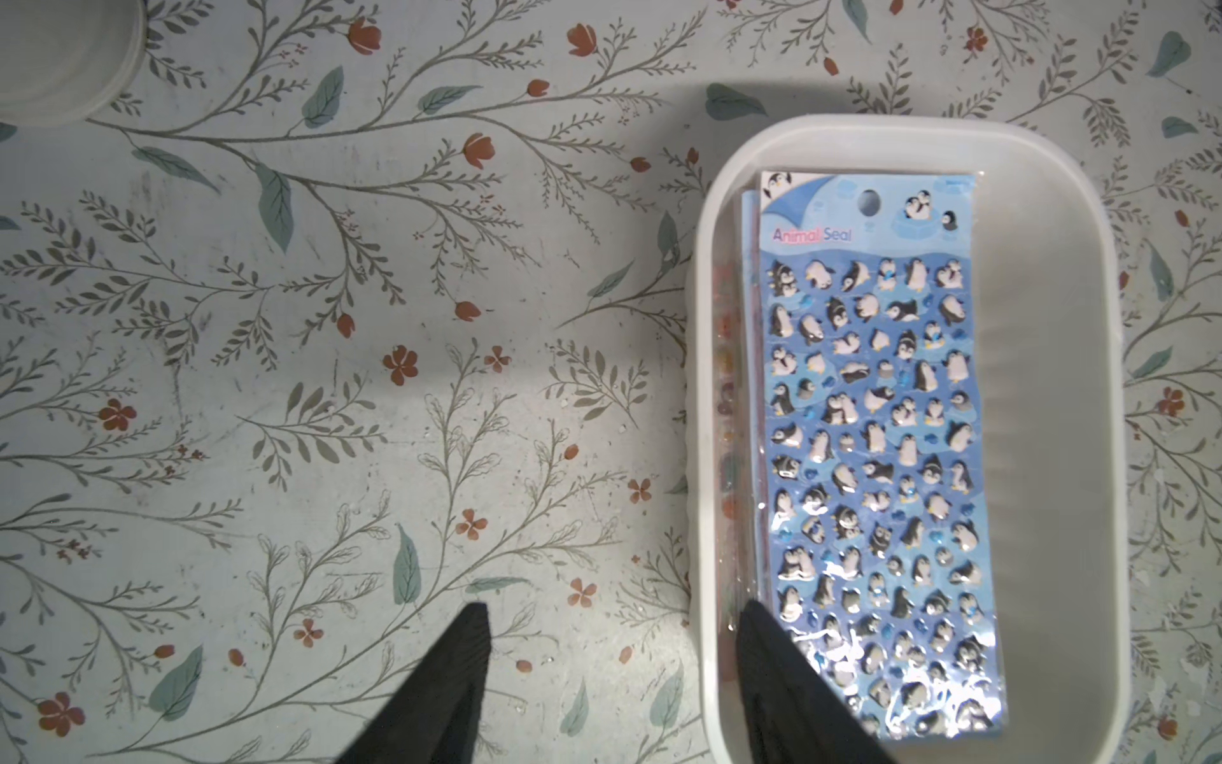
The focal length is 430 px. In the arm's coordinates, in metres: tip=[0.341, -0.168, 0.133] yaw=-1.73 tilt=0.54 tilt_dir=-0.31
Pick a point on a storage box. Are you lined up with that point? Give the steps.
Storage box: pixel (1044, 462)
Where the gripper would land: (590, 507)
Gap right in the image ≈ 0.191 m
Gap up in the image ≈ 0.023 m
Image right, in the arm's axes = (cos(yaw), sin(yaw)) = (cos(-1.73), sin(-1.73)) = (-0.159, -0.987)
Image up, in the arm's axes = (-sin(yaw), cos(yaw)) = (0.987, -0.159)
Move = gap right * image right + gap up * image up = 0.191 * (-0.159, -0.987) + 0.023 * (0.987, -0.159) = (-0.008, -0.192) m
Target = tip + move = (0.341, -0.168) + (-0.008, -0.192) = (0.333, -0.360) m
Distance to move = sqrt((-0.008)^2 + (-0.192)^2) = 0.192 m
Lined up (within 0.02 m)? 0.192 >= 0.02, so no
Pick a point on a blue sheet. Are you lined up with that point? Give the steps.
Blue sheet: pixel (873, 462)
Where the gripper would land: (590, 507)
Gap right in the image ≈ 0.111 m
Gap up in the image ≈ 0.024 m
Image right, in the arm's axes = (cos(yaw), sin(yaw)) = (cos(-1.73), sin(-1.73)) = (-0.159, -0.987)
Image up, in the arm's axes = (-sin(yaw), cos(yaw)) = (0.987, -0.159)
Move = gap right * image right + gap up * image up = 0.111 * (-0.159, -0.987) + 0.024 * (0.987, -0.159) = (0.006, -0.113) m
Target = tip + move = (0.341, -0.168) + (0.006, -0.113) = (0.347, -0.281) m
Distance to move = sqrt(0.006^2 + (-0.113)^2) = 0.113 m
Lined up (within 0.02 m)? 0.113 >= 0.02, so no
